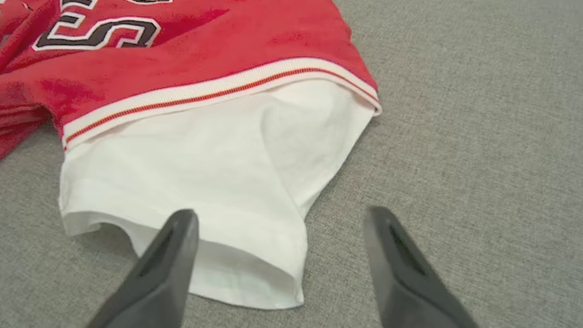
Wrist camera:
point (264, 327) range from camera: 16.4 centimeters
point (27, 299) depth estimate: 17.0 centimeters
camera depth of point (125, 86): 21.1 centimeters
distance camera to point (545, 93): 24.4 centimeters
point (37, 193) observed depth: 20.1 centimeters
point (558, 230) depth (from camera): 18.9 centimeters
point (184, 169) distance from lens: 16.6 centimeters
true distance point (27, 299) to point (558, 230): 23.4 centimeters
